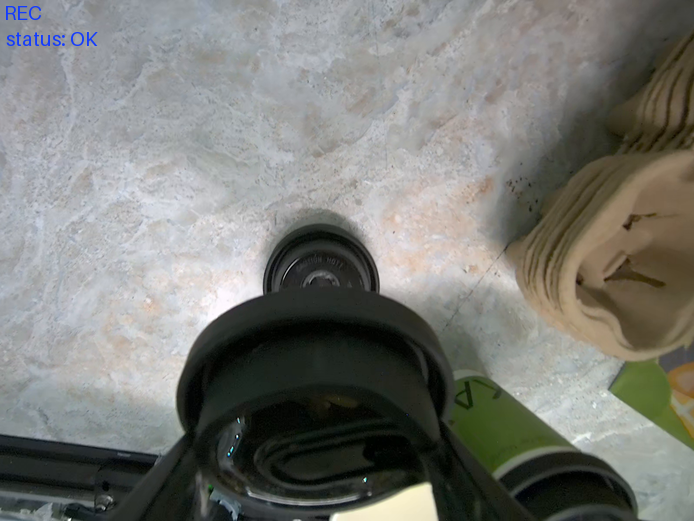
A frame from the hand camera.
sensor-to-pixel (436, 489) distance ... 3 inches
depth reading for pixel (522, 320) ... 11 inches
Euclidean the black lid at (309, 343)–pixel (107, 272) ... 9 inches
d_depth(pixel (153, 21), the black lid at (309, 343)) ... 4 inches
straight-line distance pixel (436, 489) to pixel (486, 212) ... 8 inches
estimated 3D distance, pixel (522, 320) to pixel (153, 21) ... 14 inches
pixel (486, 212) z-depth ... 10 inches
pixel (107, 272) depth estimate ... 8 inches
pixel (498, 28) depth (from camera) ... 9 inches
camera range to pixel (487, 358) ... 11 inches
